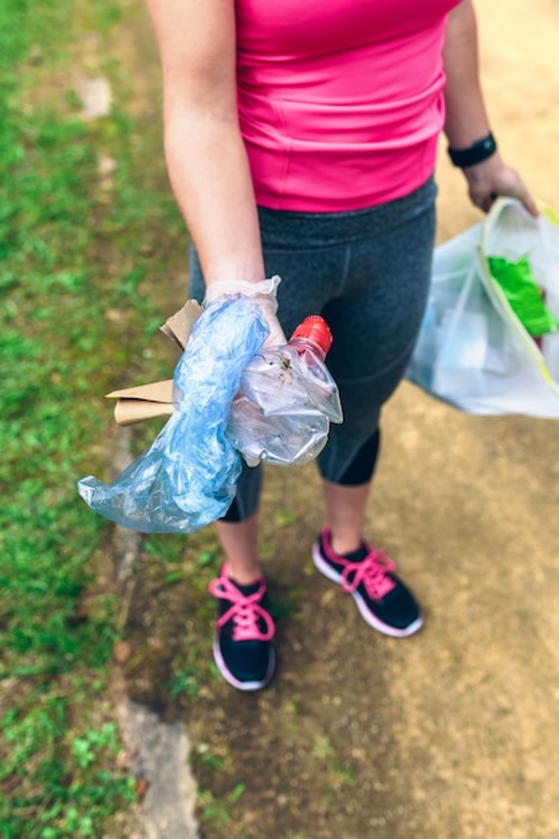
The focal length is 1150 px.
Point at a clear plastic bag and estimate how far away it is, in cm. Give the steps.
Position in the image: (191, 432)
Opposite edges: (145, 531), (250, 300)
Size in pixels = √((250 − 145)² + (531 − 300)²) = 254 px
Real size ≈ 24.4 cm
Distance = focal length × real size ÷ size in pixels = 1150 × 24.4 ÷ 254 = 110.5 cm
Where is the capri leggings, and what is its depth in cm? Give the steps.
Position in the image: (354, 310)
Opposite edges: (322, 476), (365, 211)
Size in pixels = √((365 − 322)² + (476 − 211)²) = 268 px
Real size ≈ 34.3 cm
Distance = focal length × real size ÷ size in pixels = 1150 × 34.3 ÷ 268 = 147.2 cm
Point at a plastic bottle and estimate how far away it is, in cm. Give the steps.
Position in the image: (287, 400)
Opposite edges: (255, 464), (319, 316)
Size in pixels = √((319 − 255)² + (464 − 316)²) = 161 px
Real size ≈ 15.5 cm
Distance = focal length × real size ÷ size in pixels = 1150 × 15.5 ÷ 161 = 110.7 cm
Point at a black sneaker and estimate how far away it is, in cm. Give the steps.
Position in the image: (243, 633)
Opposite edges: (225, 563), (251, 689)
Size in pixels = √((251 − 225)² + (689 − 563)²) = 129 px
Real size ≈ 20.2 cm
Distance = focal length × real size ÷ size in pixels = 1150 × 20.2 ÷ 129 = 180.1 cm
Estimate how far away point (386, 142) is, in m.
1.332
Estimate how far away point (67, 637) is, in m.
1.864
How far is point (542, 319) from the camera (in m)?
1.619
